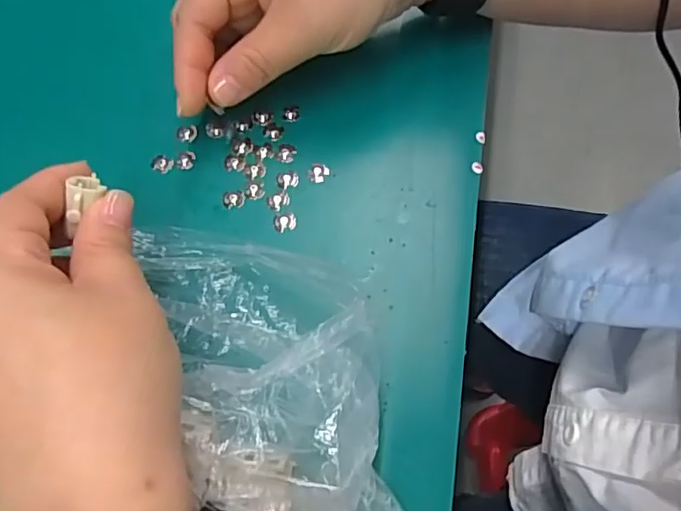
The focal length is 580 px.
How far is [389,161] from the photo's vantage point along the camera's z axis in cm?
27.7

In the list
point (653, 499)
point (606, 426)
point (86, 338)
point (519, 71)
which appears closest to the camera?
point (86, 338)

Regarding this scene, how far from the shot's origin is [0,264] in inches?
6.51

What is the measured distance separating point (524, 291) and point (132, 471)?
1.248ft

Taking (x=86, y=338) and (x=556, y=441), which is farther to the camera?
(x=556, y=441)

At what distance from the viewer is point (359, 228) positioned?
26.1 centimetres

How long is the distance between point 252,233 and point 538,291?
6.81 inches

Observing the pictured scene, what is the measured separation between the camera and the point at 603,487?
257 mm

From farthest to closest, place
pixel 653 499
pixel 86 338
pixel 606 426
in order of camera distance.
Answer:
pixel 606 426 > pixel 653 499 > pixel 86 338

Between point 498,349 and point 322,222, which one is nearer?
point 322,222

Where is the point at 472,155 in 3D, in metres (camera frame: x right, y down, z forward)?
(0.064, -0.048, 0.278)

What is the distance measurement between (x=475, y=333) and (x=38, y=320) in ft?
1.260

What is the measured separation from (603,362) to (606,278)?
4.8 cm

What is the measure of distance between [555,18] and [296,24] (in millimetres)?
146

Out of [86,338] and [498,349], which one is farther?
[498,349]

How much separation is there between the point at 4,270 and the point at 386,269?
14.6cm

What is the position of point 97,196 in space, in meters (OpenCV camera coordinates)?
(-0.090, -0.022, 0.213)

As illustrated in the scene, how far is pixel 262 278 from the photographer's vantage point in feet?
0.821

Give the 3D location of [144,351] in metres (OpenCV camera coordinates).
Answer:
(-0.056, 0.027, 0.166)

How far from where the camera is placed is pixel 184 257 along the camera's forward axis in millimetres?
249

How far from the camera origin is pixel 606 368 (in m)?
0.297

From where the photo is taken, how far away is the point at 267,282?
250 millimetres

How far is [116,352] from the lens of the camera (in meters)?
0.161
